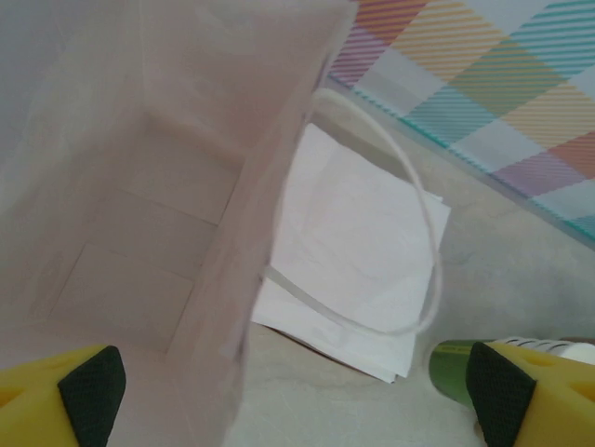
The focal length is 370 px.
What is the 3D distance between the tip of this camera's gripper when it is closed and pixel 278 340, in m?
0.32

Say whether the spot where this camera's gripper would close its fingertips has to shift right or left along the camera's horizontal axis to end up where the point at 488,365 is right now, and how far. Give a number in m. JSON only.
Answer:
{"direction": "right", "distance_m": 0.045}

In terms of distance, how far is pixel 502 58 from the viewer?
1.298ft

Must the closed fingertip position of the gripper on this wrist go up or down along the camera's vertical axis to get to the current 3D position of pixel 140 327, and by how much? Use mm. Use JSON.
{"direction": "down", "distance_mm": 64}

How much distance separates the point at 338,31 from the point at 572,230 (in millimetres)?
636

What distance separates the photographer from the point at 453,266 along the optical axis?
0.50m

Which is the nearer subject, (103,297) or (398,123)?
(103,297)

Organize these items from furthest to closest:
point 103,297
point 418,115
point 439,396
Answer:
point 418,115
point 439,396
point 103,297

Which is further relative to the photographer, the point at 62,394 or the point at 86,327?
the point at 86,327

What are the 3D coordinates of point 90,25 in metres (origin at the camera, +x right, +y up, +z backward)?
(-0.105, 0.103, -0.187)

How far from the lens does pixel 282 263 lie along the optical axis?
1.139ft

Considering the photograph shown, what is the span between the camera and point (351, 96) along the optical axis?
0.51 metres

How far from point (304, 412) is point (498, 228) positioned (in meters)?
0.38

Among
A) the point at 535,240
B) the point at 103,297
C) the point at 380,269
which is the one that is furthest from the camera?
the point at 535,240

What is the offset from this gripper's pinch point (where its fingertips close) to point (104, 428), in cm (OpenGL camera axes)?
(-4.5, -1.3, 0.8)

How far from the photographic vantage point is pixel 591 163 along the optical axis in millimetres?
485

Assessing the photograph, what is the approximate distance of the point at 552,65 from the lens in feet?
1.26

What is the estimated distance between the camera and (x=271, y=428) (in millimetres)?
373

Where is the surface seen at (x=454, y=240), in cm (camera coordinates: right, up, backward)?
(22.5, -2.2, -50.6)

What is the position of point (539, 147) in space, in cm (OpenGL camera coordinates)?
(33.7, 10.5, -49.2)

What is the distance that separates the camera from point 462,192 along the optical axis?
0.53 metres

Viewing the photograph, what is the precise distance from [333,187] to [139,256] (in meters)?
0.21

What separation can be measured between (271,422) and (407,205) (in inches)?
10.81

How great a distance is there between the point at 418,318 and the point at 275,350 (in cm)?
15.7

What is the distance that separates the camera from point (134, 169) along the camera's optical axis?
1.242ft

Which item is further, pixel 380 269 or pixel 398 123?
pixel 398 123

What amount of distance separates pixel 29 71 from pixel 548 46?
444 millimetres
